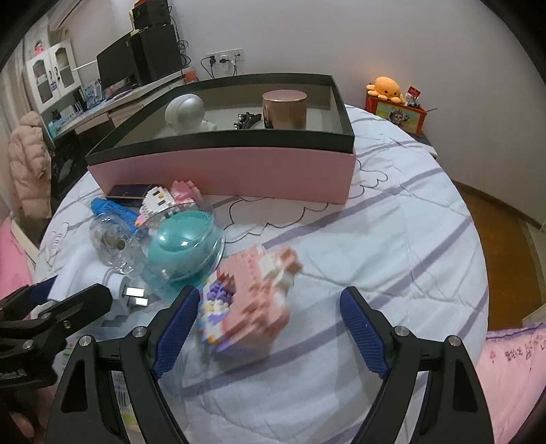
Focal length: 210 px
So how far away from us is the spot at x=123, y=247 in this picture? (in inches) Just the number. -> 5.4
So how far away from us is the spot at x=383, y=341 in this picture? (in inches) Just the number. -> 2.5
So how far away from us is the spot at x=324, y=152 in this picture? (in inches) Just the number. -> 5.0
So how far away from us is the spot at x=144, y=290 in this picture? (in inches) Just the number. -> 4.9
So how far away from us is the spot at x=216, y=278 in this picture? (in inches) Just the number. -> 4.2
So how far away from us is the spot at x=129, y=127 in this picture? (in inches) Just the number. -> 8.8
